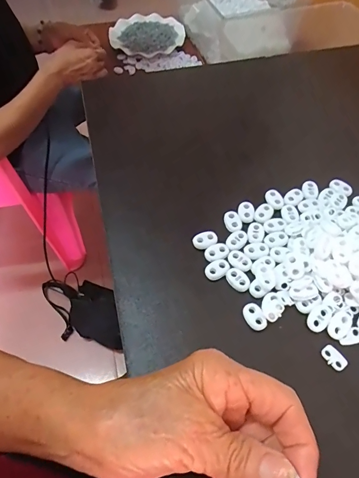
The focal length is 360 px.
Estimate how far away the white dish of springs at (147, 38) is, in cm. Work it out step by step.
Endpoints: (108, 37), (185, 34)
Real span ≈ 19.3 cm
Span in the image = √((185 − 108)² + (37 − 34)²) = 77 px
Depth = focal length × real span / span in the image = 360 × 19.3 / 77 = 90.2 cm
